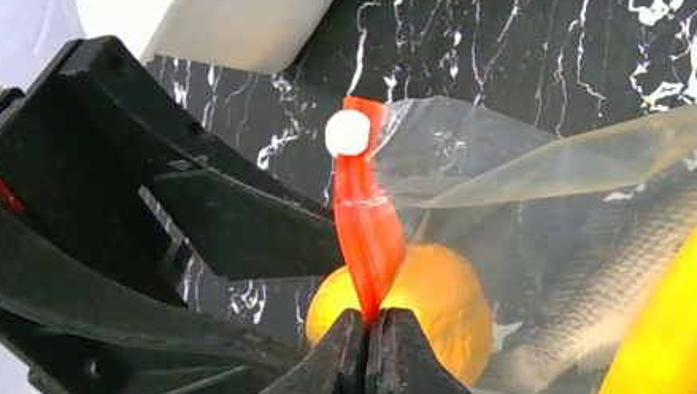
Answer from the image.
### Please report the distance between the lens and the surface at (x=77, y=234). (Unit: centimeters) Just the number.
21.9

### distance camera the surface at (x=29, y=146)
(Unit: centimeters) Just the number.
20.7

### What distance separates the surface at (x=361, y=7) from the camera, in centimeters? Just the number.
53.3

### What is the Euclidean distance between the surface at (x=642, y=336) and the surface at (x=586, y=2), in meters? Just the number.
0.230

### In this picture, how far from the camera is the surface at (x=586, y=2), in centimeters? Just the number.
39.6

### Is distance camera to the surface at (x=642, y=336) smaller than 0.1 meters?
nope

